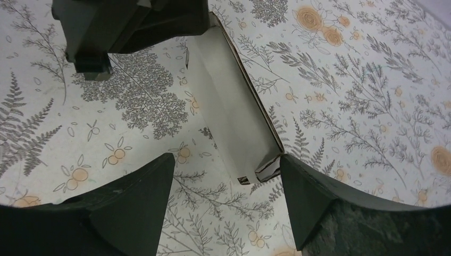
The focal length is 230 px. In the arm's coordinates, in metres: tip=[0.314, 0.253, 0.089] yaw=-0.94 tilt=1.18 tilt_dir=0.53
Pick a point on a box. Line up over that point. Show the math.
Box: at (248, 142)
Going straight down, the gripper lands at: (208, 173)
Offset right in the picture ~ 0.018 m
Offset up in the picture ~ 0.014 m
Picture right, in the arm's axes = (cos(yaw), sin(yaw)) = (cos(-0.94), sin(-0.94)) = (0.590, -0.808)
Picture up, in the arm's axes = (-sin(yaw), cos(yaw)) = (0.808, 0.590)
Move = offset right * picture right + offset up * picture up = 0.018 * (0.590, -0.808) + 0.014 * (0.808, 0.590) = (0.022, -0.006) m
Target = tip + move = (0.314, 0.253) + (0.022, -0.006) = (0.336, 0.247) m
Length of the move = sqrt(0.022**2 + (-0.006)**2) = 0.023 m
Lined up before moving (within 0.02 m)? 0.023 >= 0.02, so no
